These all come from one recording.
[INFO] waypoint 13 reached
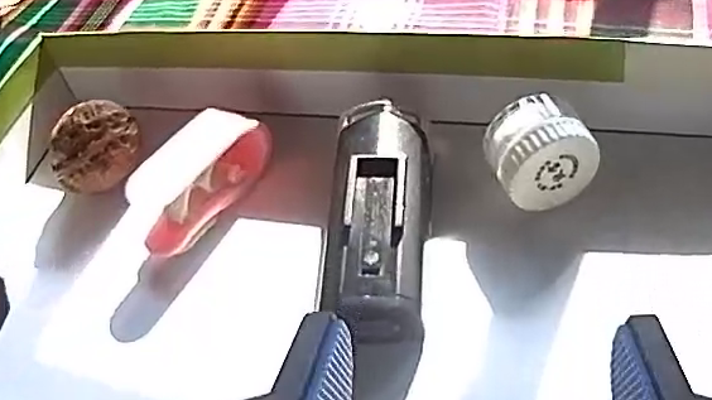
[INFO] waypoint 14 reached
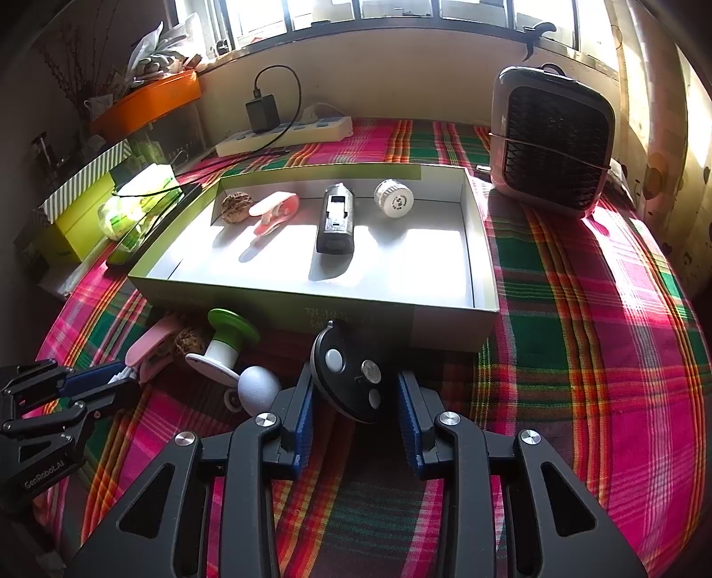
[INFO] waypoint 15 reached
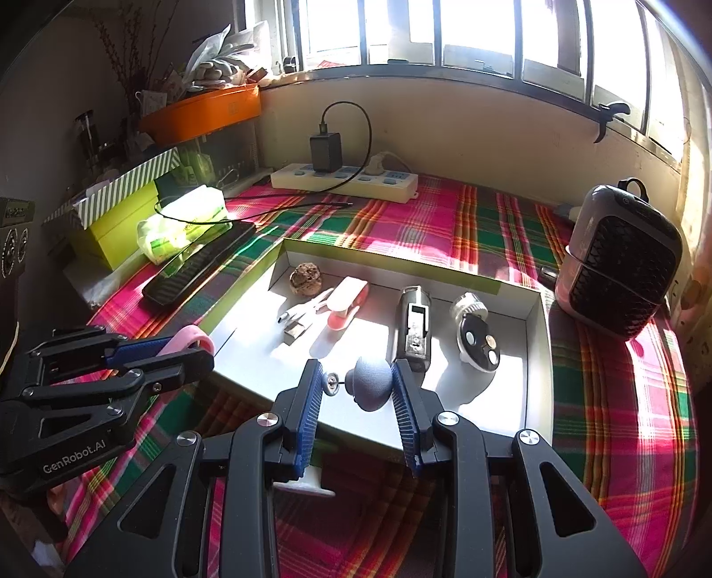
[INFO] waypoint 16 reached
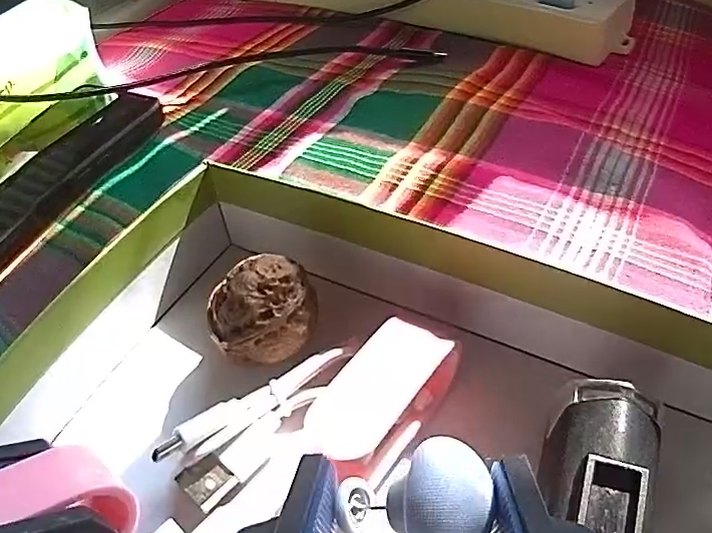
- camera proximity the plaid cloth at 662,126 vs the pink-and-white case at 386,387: pink-and-white case
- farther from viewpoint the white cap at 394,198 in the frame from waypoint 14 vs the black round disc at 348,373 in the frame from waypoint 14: white cap
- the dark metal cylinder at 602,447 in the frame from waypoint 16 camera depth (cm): 12.5
